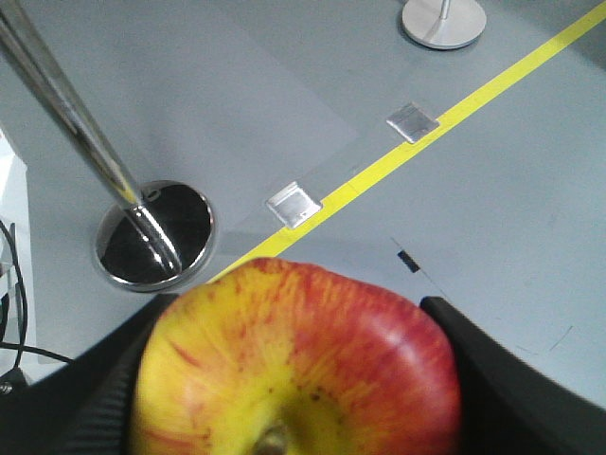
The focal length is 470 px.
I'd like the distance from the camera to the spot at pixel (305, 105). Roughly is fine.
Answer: 145 cm.
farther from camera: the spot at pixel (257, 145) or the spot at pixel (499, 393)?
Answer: The spot at pixel (257, 145).
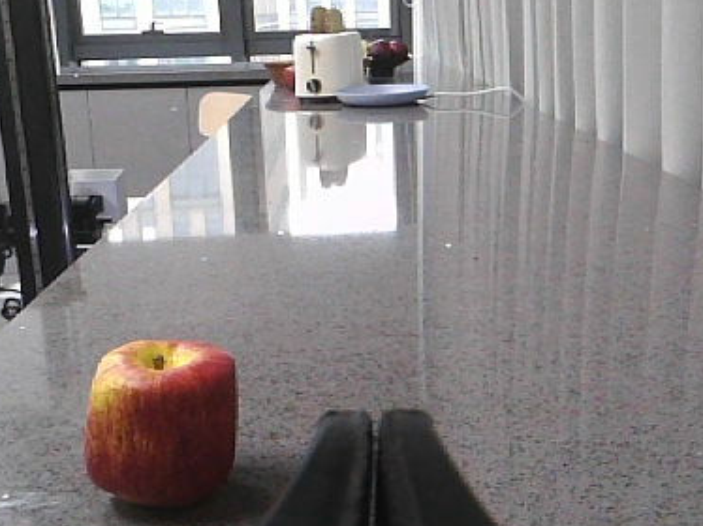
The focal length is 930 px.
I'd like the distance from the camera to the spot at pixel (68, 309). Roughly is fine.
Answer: 72 cm.
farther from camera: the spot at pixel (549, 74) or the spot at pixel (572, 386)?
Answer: The spot at pixel (549, 74).
